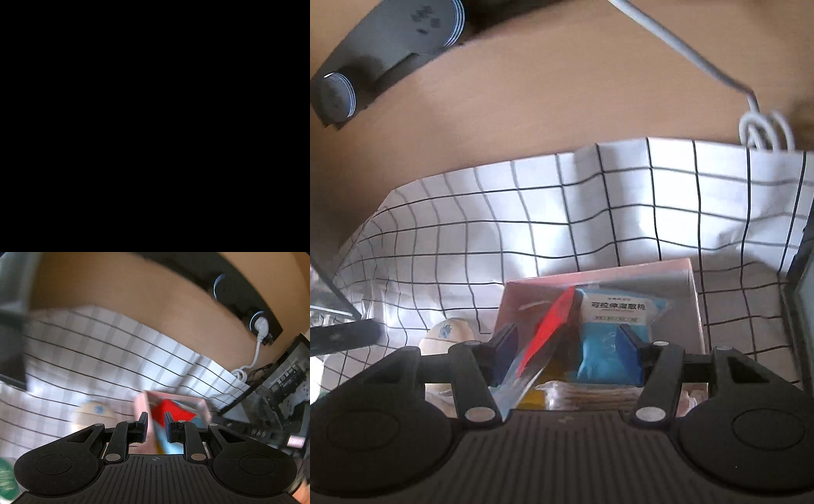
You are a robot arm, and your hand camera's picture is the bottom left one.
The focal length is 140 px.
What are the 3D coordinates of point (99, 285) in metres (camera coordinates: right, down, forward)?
(-0.102, -0.173, 0.212)

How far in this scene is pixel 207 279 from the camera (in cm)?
20.8

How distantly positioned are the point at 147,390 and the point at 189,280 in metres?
0.250

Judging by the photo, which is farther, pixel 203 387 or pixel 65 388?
pixel 203 387

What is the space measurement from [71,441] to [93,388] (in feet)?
0.779

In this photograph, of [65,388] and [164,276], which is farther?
[65,388]

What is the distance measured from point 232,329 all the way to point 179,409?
238mm

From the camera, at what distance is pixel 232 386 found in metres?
0.405

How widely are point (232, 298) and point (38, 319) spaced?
1.346 ft

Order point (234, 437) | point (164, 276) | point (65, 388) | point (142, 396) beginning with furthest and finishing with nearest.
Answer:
point (142, 396)
point (65, 388)
point (164, 276)
point (234, 437)

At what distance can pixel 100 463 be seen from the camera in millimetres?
55

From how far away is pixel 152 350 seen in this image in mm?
321

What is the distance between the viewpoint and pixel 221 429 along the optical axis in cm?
8.3

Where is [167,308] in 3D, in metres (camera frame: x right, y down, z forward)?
(0.026, -0.143, 0.267)

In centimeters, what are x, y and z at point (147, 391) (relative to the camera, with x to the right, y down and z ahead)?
(-1.8, 2.5, 32.9)

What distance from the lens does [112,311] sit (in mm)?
256

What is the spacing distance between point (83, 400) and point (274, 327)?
0.522m

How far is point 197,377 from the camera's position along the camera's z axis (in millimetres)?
412

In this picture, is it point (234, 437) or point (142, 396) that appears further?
point (142, 396)

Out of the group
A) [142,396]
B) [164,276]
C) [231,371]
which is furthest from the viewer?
[231,371]

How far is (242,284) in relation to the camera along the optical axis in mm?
208

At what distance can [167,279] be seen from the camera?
8.67 inches

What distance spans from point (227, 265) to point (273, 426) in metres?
0.416
